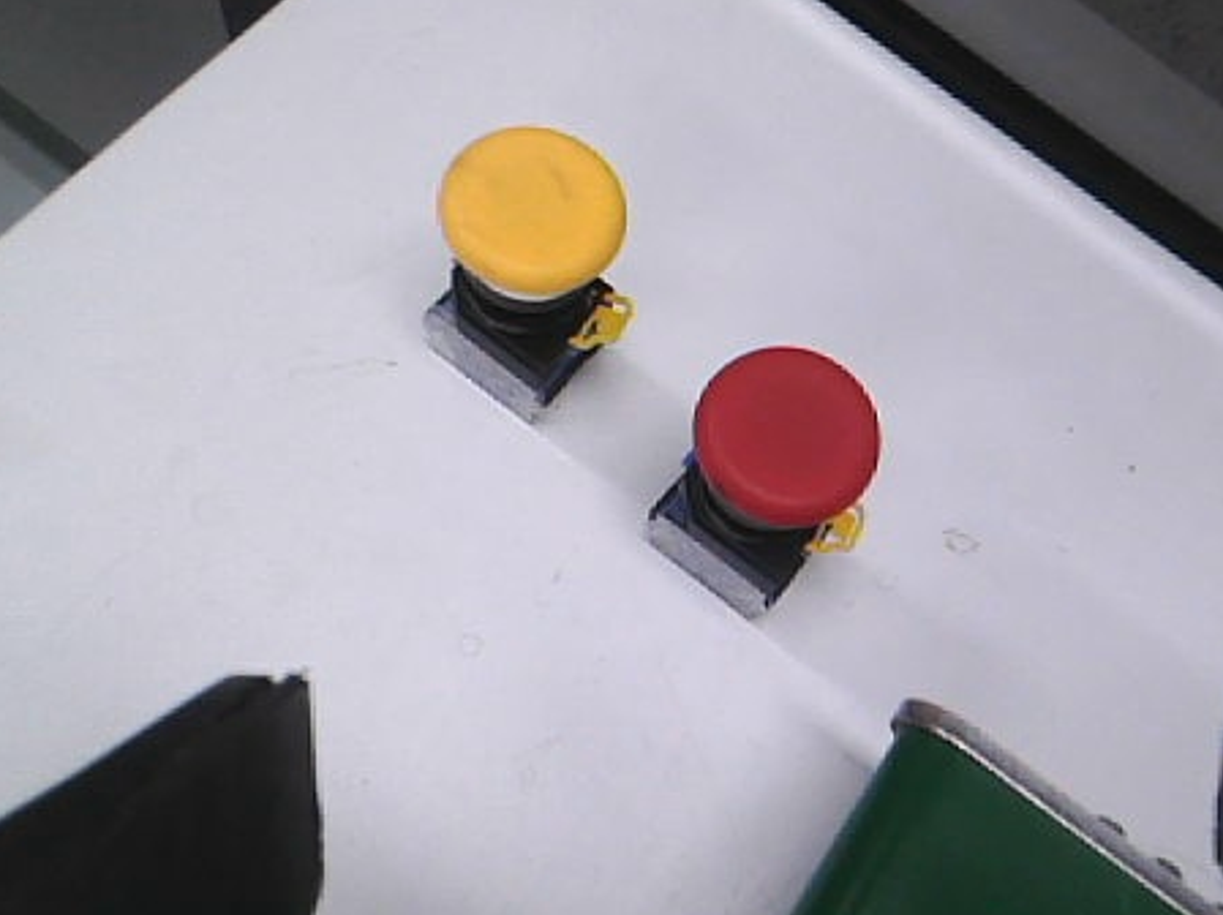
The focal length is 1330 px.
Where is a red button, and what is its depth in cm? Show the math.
Location: (788, 439)
Opposite edges: (695, 437), (878, 437)
Apparent span = 878 - 695 = 183 px
Physical span ≈ 3.7 cm
Depth = focal length * physical span / apparent span = 1330 * 3.7 / 183 = 26.9 cm
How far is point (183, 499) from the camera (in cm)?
30.8
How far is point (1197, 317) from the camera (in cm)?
39.1
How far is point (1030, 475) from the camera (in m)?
0.36
